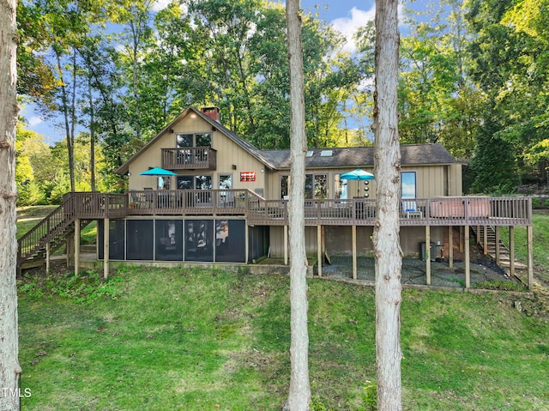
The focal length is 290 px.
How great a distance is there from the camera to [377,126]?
3895mm

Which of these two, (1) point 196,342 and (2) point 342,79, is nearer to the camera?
(1) point 196,342

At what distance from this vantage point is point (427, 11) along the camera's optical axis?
22875mm

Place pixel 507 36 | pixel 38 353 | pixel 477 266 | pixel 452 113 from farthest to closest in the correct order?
pixel 452 113, pixel 507 36, pixel 477 266, pixel 38 353

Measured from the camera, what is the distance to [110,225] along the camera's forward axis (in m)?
11.8

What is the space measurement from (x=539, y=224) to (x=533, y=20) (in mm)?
10021

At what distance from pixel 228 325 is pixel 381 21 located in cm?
780

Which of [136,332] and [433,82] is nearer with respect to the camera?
[136,332]

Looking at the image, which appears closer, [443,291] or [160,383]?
[160,383]

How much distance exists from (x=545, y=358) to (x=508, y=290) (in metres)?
2.99

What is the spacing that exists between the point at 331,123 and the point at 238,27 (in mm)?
10949

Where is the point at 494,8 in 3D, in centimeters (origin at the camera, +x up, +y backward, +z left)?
(1209, -1775, -1349)

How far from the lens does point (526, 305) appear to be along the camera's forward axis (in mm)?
8898

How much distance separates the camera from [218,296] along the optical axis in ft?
31.6

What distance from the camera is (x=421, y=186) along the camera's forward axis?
12812 mm

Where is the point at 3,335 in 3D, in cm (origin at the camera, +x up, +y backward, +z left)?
(-156, -346, 324)

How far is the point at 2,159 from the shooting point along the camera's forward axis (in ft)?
11.7

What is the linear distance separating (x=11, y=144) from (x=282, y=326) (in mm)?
6993

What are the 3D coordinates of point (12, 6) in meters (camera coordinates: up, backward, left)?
(2.52, -3.66, 3.31)

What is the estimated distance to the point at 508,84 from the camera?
19484 millimetres

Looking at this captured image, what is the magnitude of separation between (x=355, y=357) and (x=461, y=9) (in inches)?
1159

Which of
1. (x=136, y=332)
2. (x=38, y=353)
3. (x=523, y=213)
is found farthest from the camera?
(x=523, y=213)

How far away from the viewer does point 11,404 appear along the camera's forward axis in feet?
11.1
